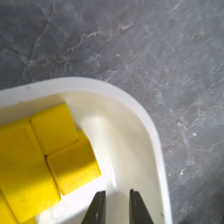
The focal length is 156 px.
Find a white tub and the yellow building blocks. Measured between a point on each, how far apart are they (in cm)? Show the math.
White tub: pixel (147, 127), depth ≈ 8.8 cm
Yellow building blocks: pixel (16, 168), depth ≈ 9.6 cm
Difference in the image plane ≈ 8.2 cm
Depth difference = 9.6 − 8.8 = 0.8 cm
Total distance = √(difference in the image plane² + depth difference²) = √(8.2² + 0.8²) = 8.2 cm
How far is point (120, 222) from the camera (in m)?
0.154
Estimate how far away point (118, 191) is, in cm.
15.6
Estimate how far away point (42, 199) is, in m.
0.103
